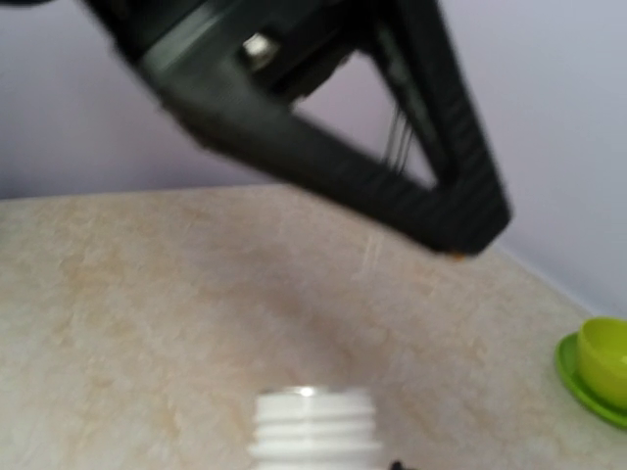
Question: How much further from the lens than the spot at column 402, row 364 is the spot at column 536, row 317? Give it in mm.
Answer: 107

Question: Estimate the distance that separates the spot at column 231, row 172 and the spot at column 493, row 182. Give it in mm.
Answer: 761

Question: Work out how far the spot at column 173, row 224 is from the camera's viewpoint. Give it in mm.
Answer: 642

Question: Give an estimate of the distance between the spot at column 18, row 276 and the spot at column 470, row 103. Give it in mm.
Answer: 518

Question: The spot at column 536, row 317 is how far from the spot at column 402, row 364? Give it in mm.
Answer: 214

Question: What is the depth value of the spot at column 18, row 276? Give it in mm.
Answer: 483

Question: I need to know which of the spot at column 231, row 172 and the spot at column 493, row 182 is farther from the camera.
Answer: spot at column 231, row 172

